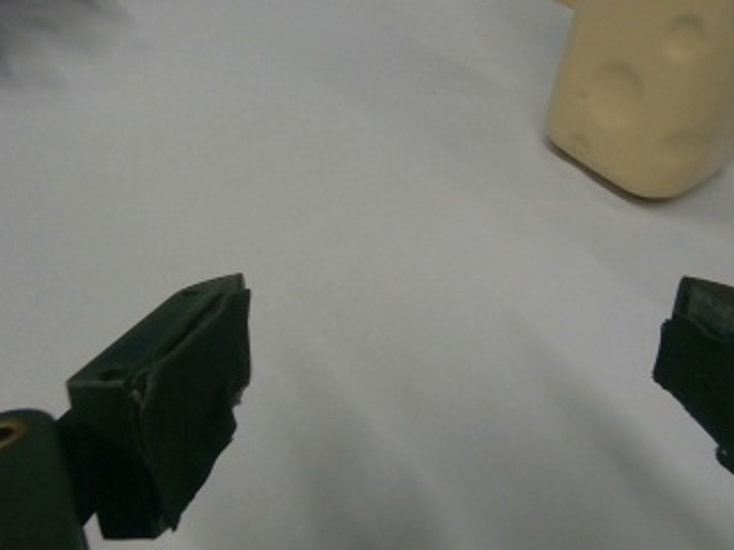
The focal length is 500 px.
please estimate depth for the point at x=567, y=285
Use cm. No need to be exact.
Somewhere near 20 centimetres.
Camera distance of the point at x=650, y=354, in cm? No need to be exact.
18 centimetres, roughly.
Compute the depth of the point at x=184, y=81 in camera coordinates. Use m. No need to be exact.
I'd say 0.31 metres.
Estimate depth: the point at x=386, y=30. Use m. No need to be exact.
About 0.37 metres.
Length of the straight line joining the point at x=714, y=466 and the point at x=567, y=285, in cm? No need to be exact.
They're about 8 centimetres apart.
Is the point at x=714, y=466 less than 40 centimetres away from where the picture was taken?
yes
